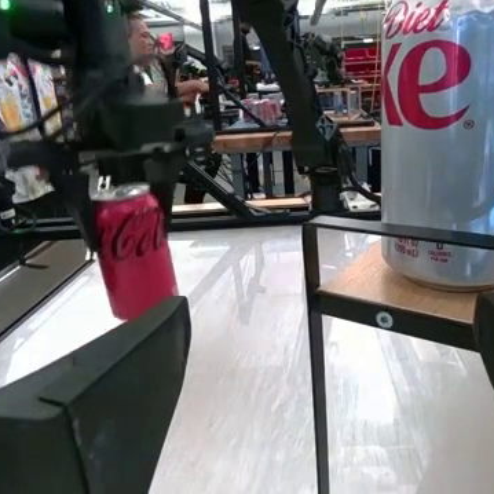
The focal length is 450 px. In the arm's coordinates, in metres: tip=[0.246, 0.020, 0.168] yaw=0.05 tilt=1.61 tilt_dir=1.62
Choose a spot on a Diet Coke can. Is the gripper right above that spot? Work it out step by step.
Diet Coke can: pixel (468, 47)
Where the gripper would land: below the image
Offset right in the image ≈ 0.052 m
Offset up in the image ≈ 0.065 m
Image right, in the arm's axes = (cos(yaw), sin(yaw)) = (cos(0.05), sin(0.05)) = (0.999, 0.050)
Image up, in the arm's axes = (-sin(yaw), cos(yaw)) = (-0.050, 0.999)
Move = offset right × image right + offset up × image up = 0.052 × (0.999, 0.050) + 0.065 × (-0.050, 0.999) = (0.049, 0.068) m
Target = tip + move = (0.246, 0.020) + (0.049, 0.068) = (0.295, 0.088) m
Distance to move = √(0.049² + 0.068²) = 0.084 m
Lined up (within 0.02 m)? 0.084 ≥ 0.02, so no
